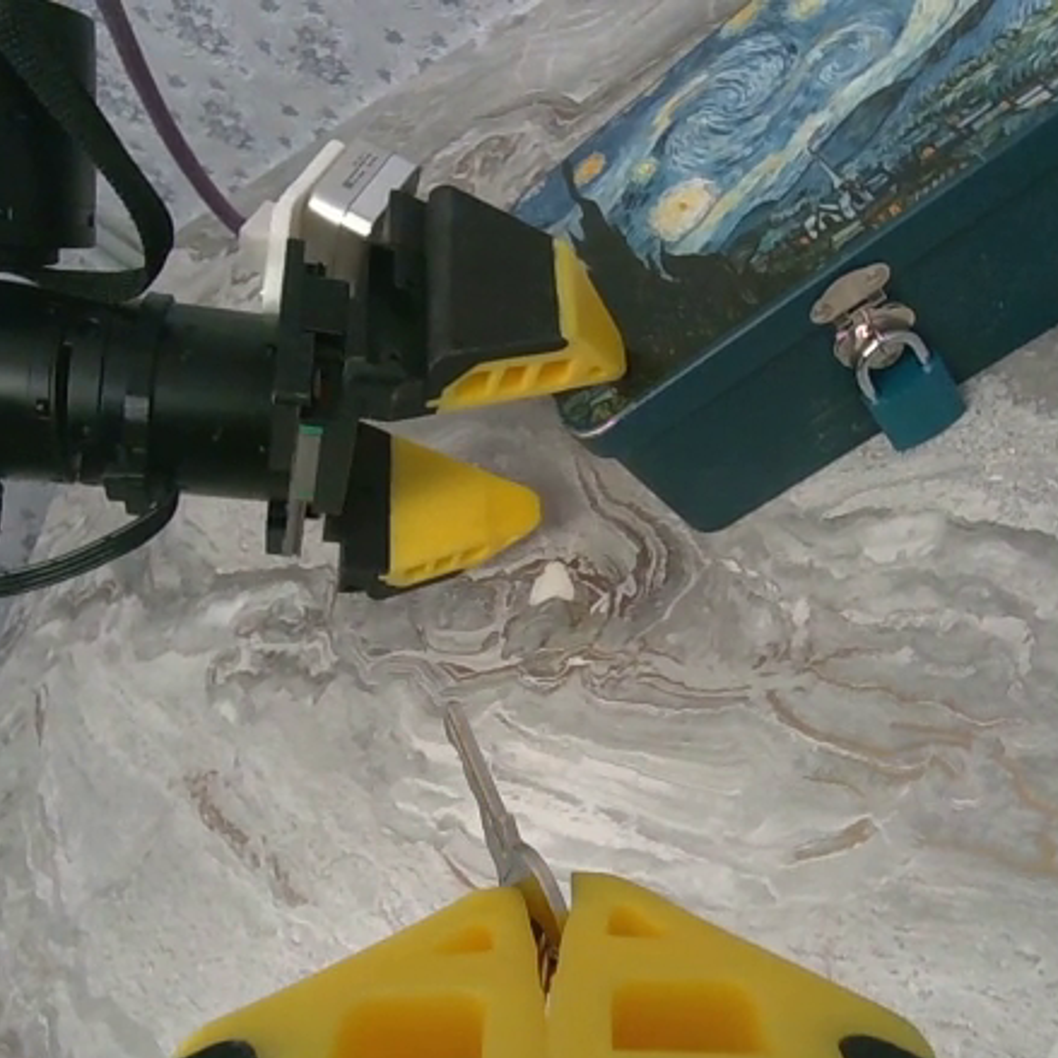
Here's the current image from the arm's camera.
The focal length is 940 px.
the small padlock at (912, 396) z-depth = 27.4 centimetres
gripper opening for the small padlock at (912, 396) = 2.3 centimetres
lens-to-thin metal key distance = 8.5 centimetres
